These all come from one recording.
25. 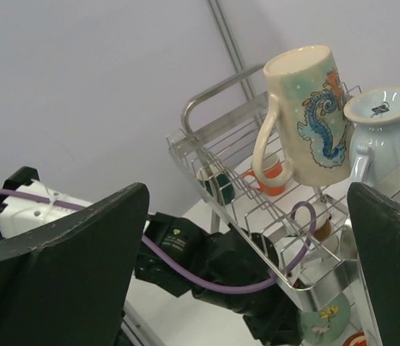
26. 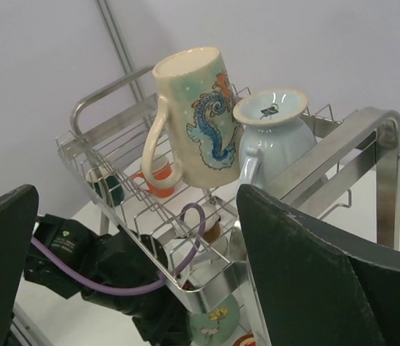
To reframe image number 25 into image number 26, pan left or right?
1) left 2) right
2)
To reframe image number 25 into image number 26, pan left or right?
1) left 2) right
2)
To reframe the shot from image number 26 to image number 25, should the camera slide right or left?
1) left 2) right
1)
